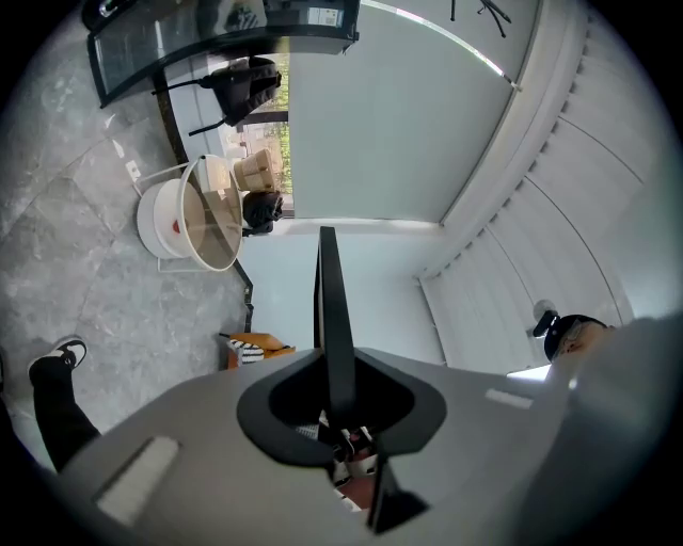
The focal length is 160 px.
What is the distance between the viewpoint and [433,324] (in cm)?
225.0

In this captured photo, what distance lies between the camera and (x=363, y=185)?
4.366ft

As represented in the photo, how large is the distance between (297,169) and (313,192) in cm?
25.6

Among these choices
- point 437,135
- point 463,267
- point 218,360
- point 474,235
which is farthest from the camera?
point 463,267

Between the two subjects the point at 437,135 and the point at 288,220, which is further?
the point at 288,220

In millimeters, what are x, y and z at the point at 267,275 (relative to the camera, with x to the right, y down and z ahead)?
(-932, 50, 1992)

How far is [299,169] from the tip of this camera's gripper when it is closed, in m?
1.367

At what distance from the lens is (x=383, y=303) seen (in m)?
2.316

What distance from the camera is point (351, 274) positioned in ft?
7.303

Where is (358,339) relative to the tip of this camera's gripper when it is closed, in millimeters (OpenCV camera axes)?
(241, 845, 1918)

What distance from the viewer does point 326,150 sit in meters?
1.035

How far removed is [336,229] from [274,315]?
54.90 inches

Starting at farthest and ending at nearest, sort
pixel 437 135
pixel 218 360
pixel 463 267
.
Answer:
1. pixel 463 267
2. pixel 218 360
3. pixel 437 135

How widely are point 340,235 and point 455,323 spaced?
2.050m

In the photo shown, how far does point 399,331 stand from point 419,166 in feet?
6.657

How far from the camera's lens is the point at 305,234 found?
1475 mm

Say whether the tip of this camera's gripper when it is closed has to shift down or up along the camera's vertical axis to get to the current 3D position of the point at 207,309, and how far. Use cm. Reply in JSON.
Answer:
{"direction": "down", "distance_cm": 27.8}

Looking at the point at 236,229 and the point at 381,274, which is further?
the point at 381,274

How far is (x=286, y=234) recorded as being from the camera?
144.7 centimetres

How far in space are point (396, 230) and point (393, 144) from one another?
866mm

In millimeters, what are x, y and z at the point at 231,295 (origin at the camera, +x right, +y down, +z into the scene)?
(-1222, 274, 1618)

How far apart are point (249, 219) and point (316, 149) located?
75.1cm

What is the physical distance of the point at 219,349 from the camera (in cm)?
124.4

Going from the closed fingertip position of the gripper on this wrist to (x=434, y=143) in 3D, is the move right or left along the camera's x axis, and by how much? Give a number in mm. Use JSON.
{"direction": "right", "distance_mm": 787}

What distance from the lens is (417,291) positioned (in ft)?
8.181

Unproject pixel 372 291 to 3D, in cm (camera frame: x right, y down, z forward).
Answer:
(50.8, 30.0, 238.4)

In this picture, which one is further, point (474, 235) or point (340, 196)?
point (474, 235)
